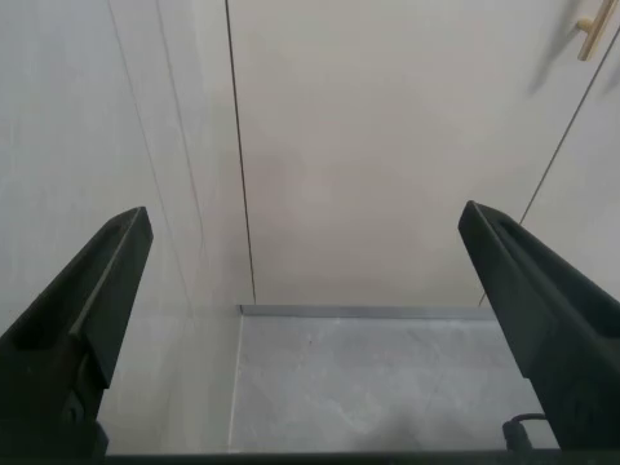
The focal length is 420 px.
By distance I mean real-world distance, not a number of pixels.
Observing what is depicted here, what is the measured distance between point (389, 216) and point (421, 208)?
49 millimetres

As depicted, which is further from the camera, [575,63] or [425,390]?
[425,390]

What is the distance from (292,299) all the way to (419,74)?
1.507ft

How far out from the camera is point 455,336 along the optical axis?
0.903 meters

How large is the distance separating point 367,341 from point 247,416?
28.4 centimetres

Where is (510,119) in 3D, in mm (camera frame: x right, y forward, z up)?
(256, 563, 145)

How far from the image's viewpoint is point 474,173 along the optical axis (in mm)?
620

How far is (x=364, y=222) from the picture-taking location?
0.679 meters

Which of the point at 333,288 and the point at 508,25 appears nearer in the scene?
the point at 508,25

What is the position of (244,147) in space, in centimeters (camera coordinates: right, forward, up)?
(-9.0, 57.9, 11.6)

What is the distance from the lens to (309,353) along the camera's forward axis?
85.5cm

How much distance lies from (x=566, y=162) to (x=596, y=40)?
0.576ft

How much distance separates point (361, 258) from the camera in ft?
2.415

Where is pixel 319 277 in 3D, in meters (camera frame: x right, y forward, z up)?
(0.016, 0.769, -0.081)

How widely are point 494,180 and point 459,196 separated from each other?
0.170 feet

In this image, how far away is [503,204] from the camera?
0.660 meters

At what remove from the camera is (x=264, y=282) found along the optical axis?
30.45 inches

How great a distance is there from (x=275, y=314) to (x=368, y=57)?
22.61 inches

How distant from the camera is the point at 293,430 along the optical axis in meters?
0.756

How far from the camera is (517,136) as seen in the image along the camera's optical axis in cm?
58.1
